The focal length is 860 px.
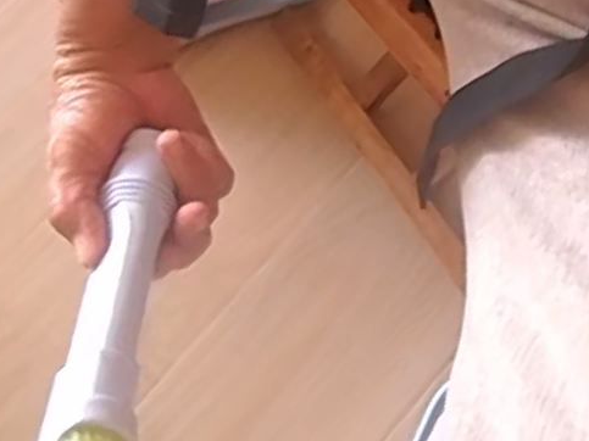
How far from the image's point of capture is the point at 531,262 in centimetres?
32.7

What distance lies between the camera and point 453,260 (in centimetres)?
69.5

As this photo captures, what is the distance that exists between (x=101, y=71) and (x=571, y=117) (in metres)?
0.237

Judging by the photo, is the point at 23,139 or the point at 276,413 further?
the point at 23,139

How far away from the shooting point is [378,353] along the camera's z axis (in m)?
0.712

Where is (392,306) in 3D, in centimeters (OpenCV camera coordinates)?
(8.2, 7.2, 71.7)

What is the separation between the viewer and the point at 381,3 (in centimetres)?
47.9

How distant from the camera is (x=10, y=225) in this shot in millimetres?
760

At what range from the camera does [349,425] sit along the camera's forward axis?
0.702m

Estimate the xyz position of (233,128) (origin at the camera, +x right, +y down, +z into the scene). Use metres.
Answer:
(-0.052, -0.080, 0.754)

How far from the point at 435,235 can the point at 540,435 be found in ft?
1.380

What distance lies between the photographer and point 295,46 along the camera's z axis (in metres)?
0.750

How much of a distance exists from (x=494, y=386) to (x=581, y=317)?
44 millimetres

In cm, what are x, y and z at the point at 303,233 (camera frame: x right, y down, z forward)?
(0.8, 1.1, 73.2)

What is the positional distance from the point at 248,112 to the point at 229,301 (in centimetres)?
16.7

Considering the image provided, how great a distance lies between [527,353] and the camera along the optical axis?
1.023 ft

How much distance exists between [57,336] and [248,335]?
0.541ft

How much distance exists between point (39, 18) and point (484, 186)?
1.799 ft

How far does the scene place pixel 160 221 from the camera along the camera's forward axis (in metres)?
0.422
